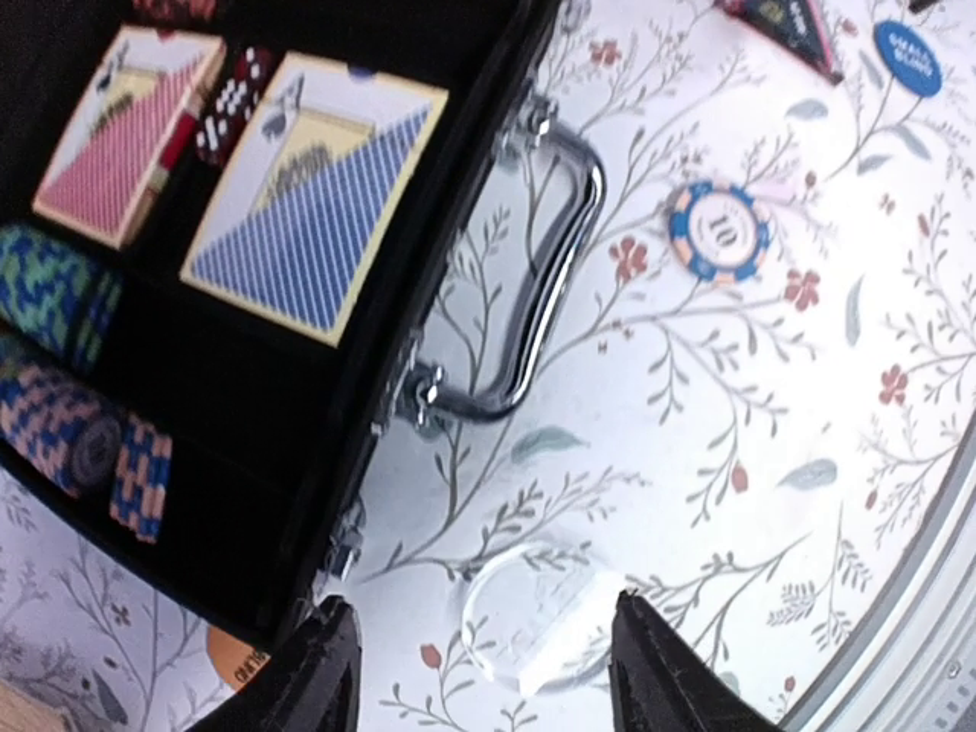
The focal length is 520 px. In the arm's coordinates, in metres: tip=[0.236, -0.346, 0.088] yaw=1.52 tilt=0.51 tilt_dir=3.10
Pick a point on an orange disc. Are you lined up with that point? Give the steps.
Orange disc: at (237, 661)
Going straight down, the gripper lands at: (486, 523)
Offset right in the picture ~ -0.102 m
Offset up in the picture ~ -0.066 m
Picture right, in the arm's axes = (cos(yaw), sin(yaw)) = (cos(1.52), sin(1.52)) = (0.051, 0.999)
Picture up, in the arm's axes = (-sin(yaw), cos(yaw)) = (-0.999, 0.051)
Move = offset right * picture right + offset up * picture up = -0.102 * (0.051, 0.999) + (-0.066) * (-0.999, 0.051) = (0.061, -0.105) m
Goal = tip + move = (0.236, -0.346) + (0.061, -0.105) = (0.297, -0.451) m
Distance to move = sqrt(0.061**2 + (-0.105)**2) = 0.121 m
Lined up (within 0.02 m)? 0.121 >= 0.02, so no
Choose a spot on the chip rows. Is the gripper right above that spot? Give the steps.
Chip rows: at (63, 307)
Going straight down, the gripper lands at: (486, 523)
Offset right in the picture ~ -0.149 m
Offset up in the picture ~ 0.073 m
Picture right, in the arm's axes = (cos(yaw), sin(yaw)) = (cos(1.52), sin(1.52)) = (0.051, 0.999)
Picture up, in the arm's axes = (-sin(yaw), cos(yaw)) = (-0.999, 0.051)
Move = offset right * picture right + offset up * picture up = -0.149 * (0.051, 0.999) + 0.073 * (-0.999, 0.051) = (-0.081, -0.145) m
Goal = tip + move = (0.236, -0.346) + (-0.081, -0.145) = (0.155, -0.491) m
Distance to move = sqrt((-0.081)**2 + (-0.145)**2) = 0.166 m
Lined up (within 0.02 m)? 0.166 >= 0.02, so no
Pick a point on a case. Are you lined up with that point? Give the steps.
Case: at (244, 383)
Going straight down, the gripper lands at: (486, 523)
Offset right in the picture ~ -0.081 m
Offset up in the picture ~ 0.048 m
Picture right, in the arm's axes = (cos(yaw), sin(yaw)) = (cos(1.52), sin(1.52)) = (0.051, 0.999)
Picture up, in the arm's axes = (-sin(yaw), cos(yaw)) = (-0.999, 0.051)
Move = offset right * picture right + offset up * picture up = -0.081 * (0.051, 0.999) + 0.048 * (-0.999, 0.051) = (-0.052, -0.078) m
Goal = tip + move = (0.236, -0.346) + (-0.052, -0.078) = (0.184, -0.424) m
Distance to move = sqrt((-0.052)**2 + (-0.078)**2) = 0.094 m
Lined up (within 0.02 m)? 0.094 >= 0.02, so no
